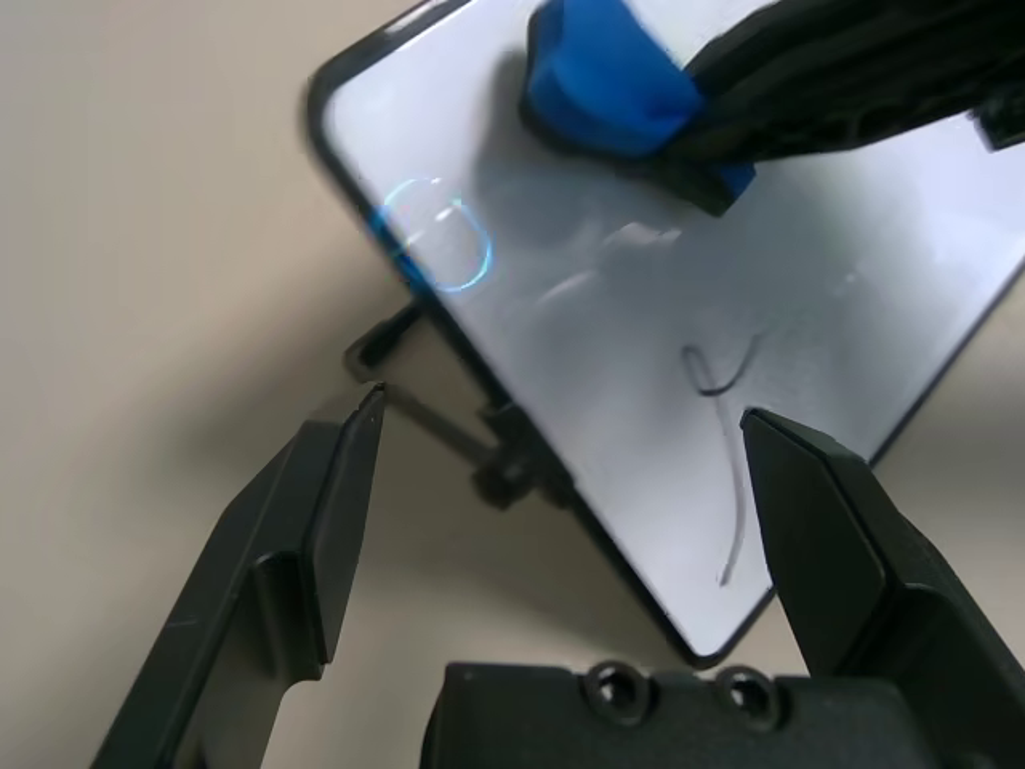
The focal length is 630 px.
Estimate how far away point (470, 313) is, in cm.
15.1
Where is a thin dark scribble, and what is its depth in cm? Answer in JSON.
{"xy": [699, 372], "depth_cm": 19.0}
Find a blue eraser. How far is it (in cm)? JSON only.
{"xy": [606, 88], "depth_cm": 14.4}
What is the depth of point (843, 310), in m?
0.221
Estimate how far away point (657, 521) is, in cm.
18.7
